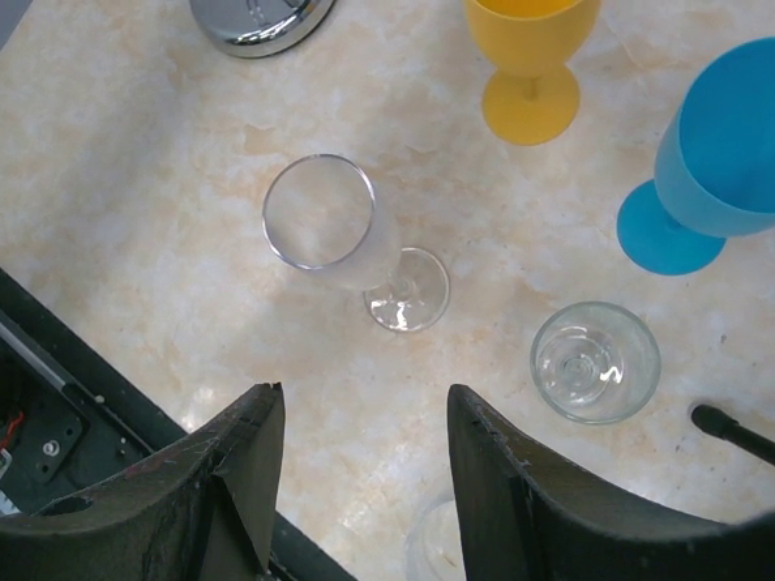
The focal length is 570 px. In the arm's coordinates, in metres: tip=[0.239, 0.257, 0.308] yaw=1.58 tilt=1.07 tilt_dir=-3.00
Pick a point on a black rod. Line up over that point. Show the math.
Black rod: pixel (711, 421)
Spot straight below the gripper: (458, 414)
Offset right in the picture ≈ 0.170 m
Offset up in the picture ≈ -0.006 m
Picture right, in the arm's axes = (cos(yaw), sin(yaw)) = (cos(1.58), sin(1.58)) = (-0.009, 1.000)
Picture up, in the arm's axes = (-sin(yaw), cos(yaw)) = (-1.000, -0.009)
Move = offset right × picture right + offset up × picture up = 0.170 × (-0.009, 1.000) + (-0.006) × (-1.000, -0.009) = (0.004, 0.170) m
Goal = tip + move = (0.239, 0.257) + (0.004, 0.170) = (0.243, 0.427) m
Length of the move = √(0.004² + 0.170²) = 0.170 m
Lined up to begin with (within 0.02 m)? 0.170 ≥ 0.02, so no
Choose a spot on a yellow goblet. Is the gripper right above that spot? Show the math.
Yellow goblet: pixel (531, 33)
Spot straight below the gripper: (458, 414)
Offset right in the picture ≈ 0.058 m
Offset up in the picture ≈ 0.196 m
Picture right, in the arm's axes = (cos(yaw), sin(yaw)) = (cos(1.58), sin(1.58)) = (-0.009, 1.000)
Picture up, in the arm's axes = (-sin(yaw), cos(yaw)) = (-1.000, -0.009)
Move = offset right × picture right + offset up × picture up = 0.058 × (-0.009, 1.000) + 0.196 × (-1.000, -0.009) = (-0.197, 0.056) m
Goal = tip + move = (0.239, 0.257) + (-0.197, 0.056) = (0.042, 0.313) m
Length of the move = √((-0.197)² + 0.056²) = 0.205 m
Lined up (within 0.02 m)? 0.205 ≥ 0.02, so no
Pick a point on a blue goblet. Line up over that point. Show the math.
Blue goblet: pixel (769, 142)
Spot straight below the gripper: (458, 414)
Offset right in the picture ≈ 0.180 m
Offset up in the picture ≈ 0.141 m
Picture right, in the arm's axes = (cos(yaw), sin(yaw)) = (cos(1.58), sin(1.58)) = (-0.009, 1.000)
Picture up, in the arm's axes = (-sin(yaw), cos(yaw)) = (-1.000, -0.009)
Move = offset right × picture right + offset up × picture up = 0.180 × (-0.009, 1.000) + 0.141 × (-1.000, -0.009) = (-0.143, 0.179) m
Goal = tip + move = (0.239, 0.257) + (-0.143, 0.179) = (0.096, 0.436) m
Length of the move = √((-0.143)² + 0.179²) = 0.229 m
Lined up to begin with (within 0.02 m)? 0.229 ≥ 0.02, so no
